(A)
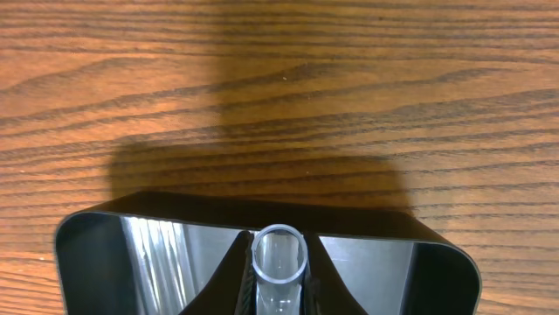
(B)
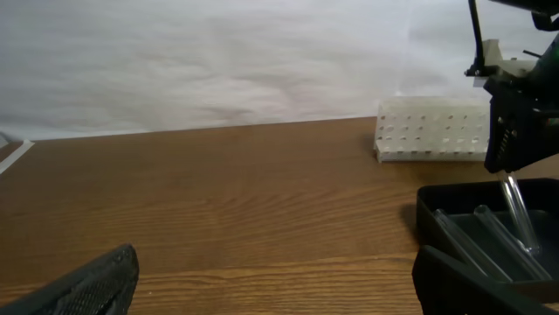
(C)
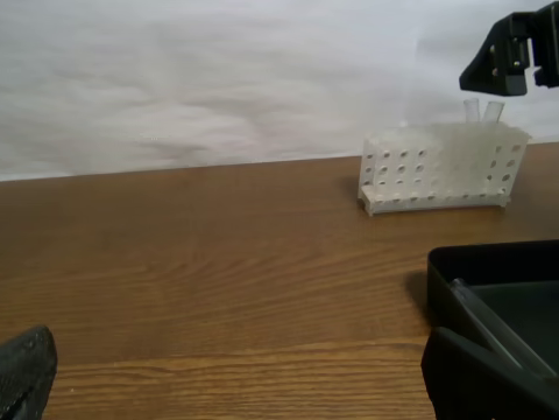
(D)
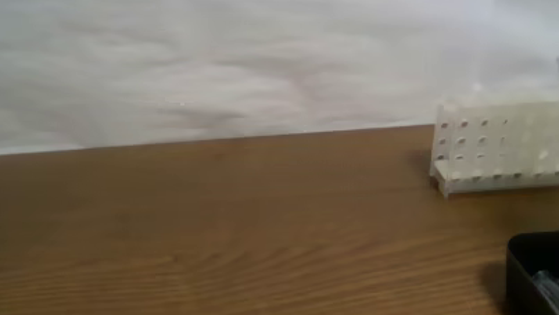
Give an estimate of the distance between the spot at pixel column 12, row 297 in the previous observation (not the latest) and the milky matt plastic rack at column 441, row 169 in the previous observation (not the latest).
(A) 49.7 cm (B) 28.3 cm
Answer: (A) 49.7 cm
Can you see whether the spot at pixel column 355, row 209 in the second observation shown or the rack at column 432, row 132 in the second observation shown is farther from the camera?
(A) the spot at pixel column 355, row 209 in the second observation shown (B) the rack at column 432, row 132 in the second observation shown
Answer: (B) the rack at column 432, row 132 in the second observation shown
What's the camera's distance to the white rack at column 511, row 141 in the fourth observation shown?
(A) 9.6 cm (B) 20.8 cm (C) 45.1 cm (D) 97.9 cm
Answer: (C) 45.1 cm
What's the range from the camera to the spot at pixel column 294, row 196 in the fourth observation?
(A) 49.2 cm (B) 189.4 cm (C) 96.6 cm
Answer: (A) 49.2 cm
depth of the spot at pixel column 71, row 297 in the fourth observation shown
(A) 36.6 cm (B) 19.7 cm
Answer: (A) 36.6 cm
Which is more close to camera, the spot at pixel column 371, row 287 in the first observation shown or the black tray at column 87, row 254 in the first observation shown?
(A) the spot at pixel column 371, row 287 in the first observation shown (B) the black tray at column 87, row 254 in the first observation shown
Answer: (B) the black tray at column 87, row 254 in the first observation shown
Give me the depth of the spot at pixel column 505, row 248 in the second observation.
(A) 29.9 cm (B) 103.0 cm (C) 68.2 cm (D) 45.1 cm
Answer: (A) 29.9 cm
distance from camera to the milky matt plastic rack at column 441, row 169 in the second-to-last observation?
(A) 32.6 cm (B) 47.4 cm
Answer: (B) 47.4 cm
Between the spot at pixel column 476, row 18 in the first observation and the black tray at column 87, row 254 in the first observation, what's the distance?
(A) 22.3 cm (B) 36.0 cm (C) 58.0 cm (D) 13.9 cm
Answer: (A) 22.3 cm
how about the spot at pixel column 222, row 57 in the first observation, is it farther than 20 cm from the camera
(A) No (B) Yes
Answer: (A) No
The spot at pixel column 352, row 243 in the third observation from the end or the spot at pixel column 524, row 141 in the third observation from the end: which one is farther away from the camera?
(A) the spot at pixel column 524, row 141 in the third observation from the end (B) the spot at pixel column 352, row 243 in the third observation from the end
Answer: (B) the spot at pixel column 352, row 243 in the third observation from the end
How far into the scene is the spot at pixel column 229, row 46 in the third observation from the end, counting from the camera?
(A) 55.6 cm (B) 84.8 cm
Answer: (A) 55.6 cm
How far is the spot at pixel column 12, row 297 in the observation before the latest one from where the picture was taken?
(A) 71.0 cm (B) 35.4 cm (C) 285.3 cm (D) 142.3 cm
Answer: (B) 35.4 cm
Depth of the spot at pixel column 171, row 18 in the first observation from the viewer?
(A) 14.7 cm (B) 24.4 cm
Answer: (A) 14.7 cm
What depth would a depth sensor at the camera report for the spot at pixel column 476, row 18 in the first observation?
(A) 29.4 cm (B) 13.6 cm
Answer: (B) 13.6 cm
